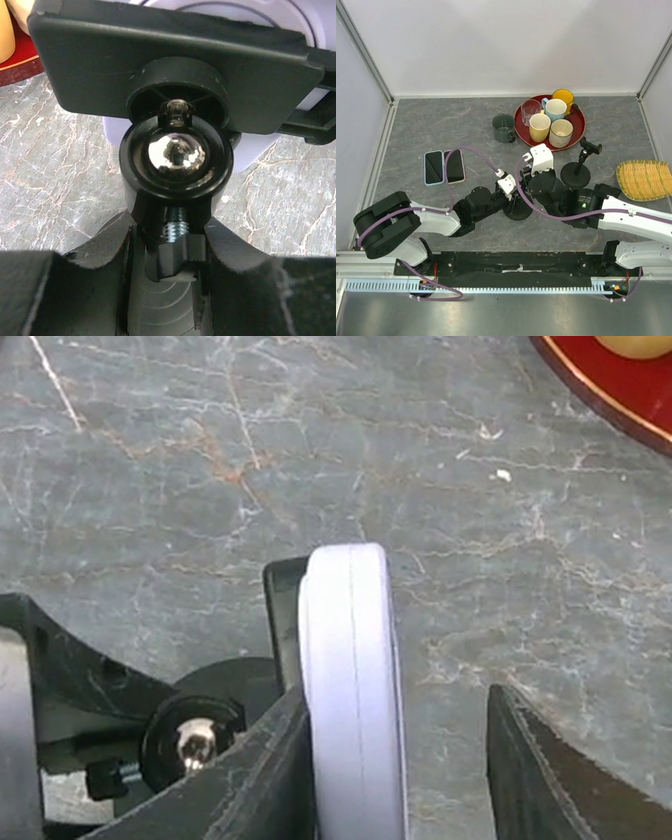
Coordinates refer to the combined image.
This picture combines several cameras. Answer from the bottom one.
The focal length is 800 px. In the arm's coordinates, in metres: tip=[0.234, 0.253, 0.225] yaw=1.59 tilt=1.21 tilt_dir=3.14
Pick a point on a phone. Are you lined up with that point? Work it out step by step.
Phone: pixel (354, 814)
Going straight down, the gripper lands at: (404, 702)
Gap right in the picture ≈ -0.008 m
Gap up in the picture ≈ -0.023 m
Picture right, in the arm's axes = (cos(yaw), sin(yaw)) = (cos(1.59), sin(1.59)) = (-0.019, 1.000)
Picture up, in the arm's axes = (-sin(yaw), cos(yaw)) = (-1.000, -0.019)
Move = gap right · picture right + gap up · picture up = -0.008 · (-0.019, 1.000) + (-0.023) · (-1.000, -0.019) = (0.023, -0.008) m
Target = tip + move = (0.234, 0.253) + (0.023, -0.008) = (0.257, 0.245) m
Distance to move = √(0.023² + (-0.008)²) = 0.024 m
Lined up (within 0.02 m)? 0.024 ≥ 0.02, so no
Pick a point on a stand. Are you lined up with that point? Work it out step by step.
Stand: pixel (201, 723)
Going straight down, the gripper lands at: (404, 702)
Gap right in the picture ≈ -0.051 m
Gap up in the picture ≈ 0.009 m, ignoring height (the point only appears below the landing spot because of the viewpoint)
Picture right, in the arm's axes = (cos(yaw), sin(yaw)) = (cos(1.59), sin(1.59)) = (-0.019, 1.000)
Picture up, in the arm's axes = (-sin(yaw), cos(yaw)) = (-1.000, -0.019)
Move = gap right · picture right + gap up · picture up = -0.051 · (-0.019, 1.000) + 0.009 · (-1.000, -0.019) = (-0.008, -0.051) m
Target = tip + move = (0.234, 0.253) + (-0.008, -0.051) = (0.226, 0.202) m
Distance to move = √((-0.008)² + (-0.051)²) = 0.052 m
Lined up (within 0.02 m)? 0.052 ≥ 0.02, so no
